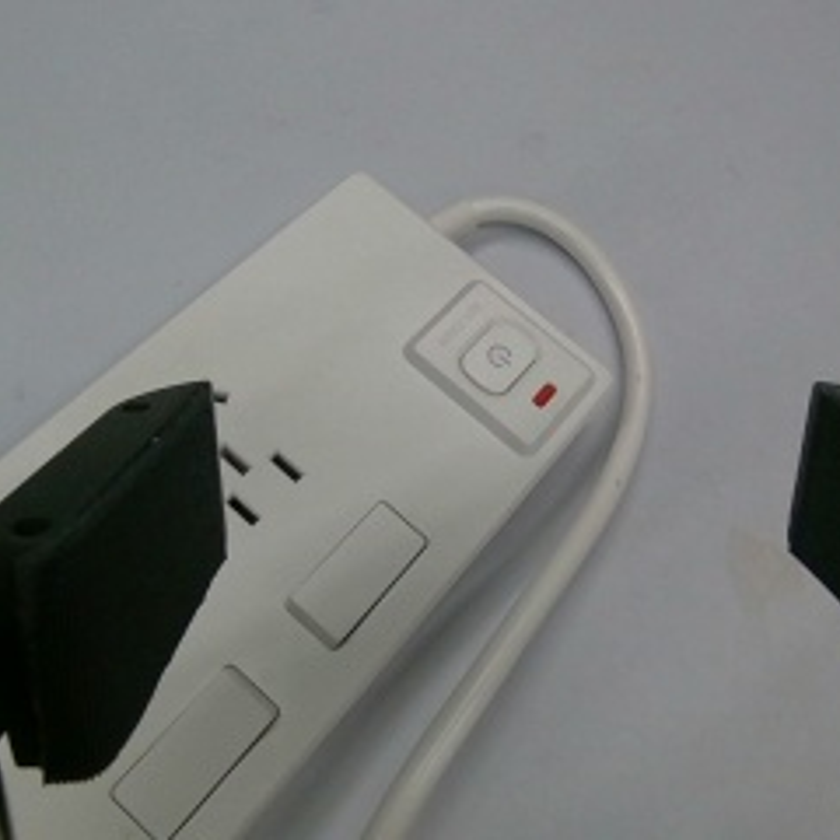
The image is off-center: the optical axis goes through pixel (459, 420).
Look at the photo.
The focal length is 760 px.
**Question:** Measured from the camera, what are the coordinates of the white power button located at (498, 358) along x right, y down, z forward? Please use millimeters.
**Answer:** (9, -14, 174)

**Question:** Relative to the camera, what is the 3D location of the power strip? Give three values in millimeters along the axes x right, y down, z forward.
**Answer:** (-11, -6, 170)

